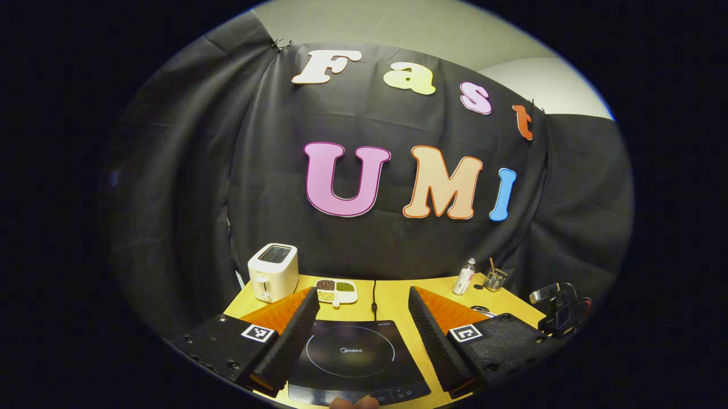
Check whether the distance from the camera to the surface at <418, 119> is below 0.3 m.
No.
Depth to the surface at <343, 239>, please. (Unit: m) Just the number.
0.713
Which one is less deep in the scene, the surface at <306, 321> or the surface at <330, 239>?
surface at <306, 321>
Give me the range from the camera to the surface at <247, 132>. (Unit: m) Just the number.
0.604
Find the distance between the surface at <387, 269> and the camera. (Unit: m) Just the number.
0.756
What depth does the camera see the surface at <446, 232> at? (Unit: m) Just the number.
0.729
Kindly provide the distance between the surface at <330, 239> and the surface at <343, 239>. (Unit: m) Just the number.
0.055
